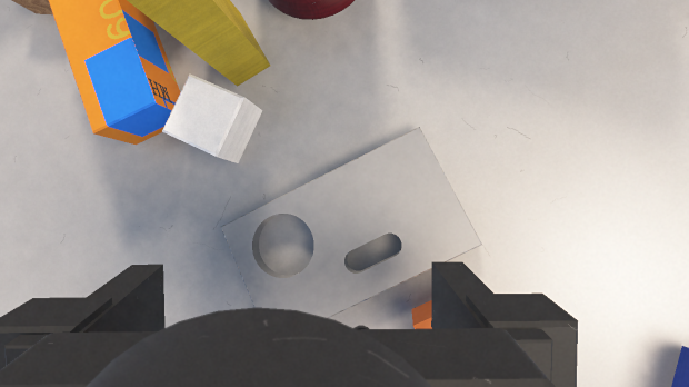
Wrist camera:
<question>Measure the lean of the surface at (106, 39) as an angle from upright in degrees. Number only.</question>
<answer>90</answer>
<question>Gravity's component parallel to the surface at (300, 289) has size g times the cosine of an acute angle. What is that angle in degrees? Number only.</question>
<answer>90</answer>
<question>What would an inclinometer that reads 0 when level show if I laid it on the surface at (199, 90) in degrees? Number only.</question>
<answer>0</answer>
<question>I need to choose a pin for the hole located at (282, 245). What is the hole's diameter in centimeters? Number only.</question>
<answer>3</answer>
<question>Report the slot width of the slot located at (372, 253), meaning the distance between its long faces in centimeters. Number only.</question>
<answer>1</answer>
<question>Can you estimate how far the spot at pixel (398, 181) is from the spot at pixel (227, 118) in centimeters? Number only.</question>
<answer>8</answer>
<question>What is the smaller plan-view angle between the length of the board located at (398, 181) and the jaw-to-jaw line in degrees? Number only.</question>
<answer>25</answer>
